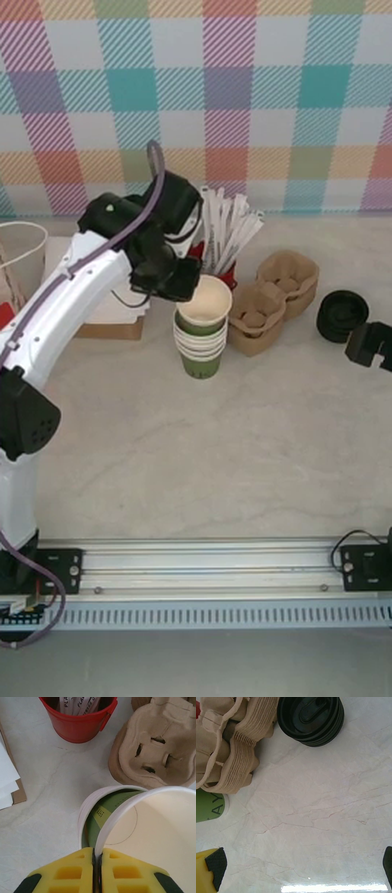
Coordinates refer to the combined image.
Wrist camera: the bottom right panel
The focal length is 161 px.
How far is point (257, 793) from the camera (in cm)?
33.2
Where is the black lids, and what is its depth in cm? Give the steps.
Location: (310, 717)
Opposite edges: (278, 721), (343, 721)
Apparent size = 343 - 278 = 65 px
Actual size ≈ 10.0 cm
Distance = focal length · actual size / apparent size = 161 · 10.0 / 65 = 24.8 cm
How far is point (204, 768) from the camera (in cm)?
28.6
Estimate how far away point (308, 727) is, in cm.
23.7
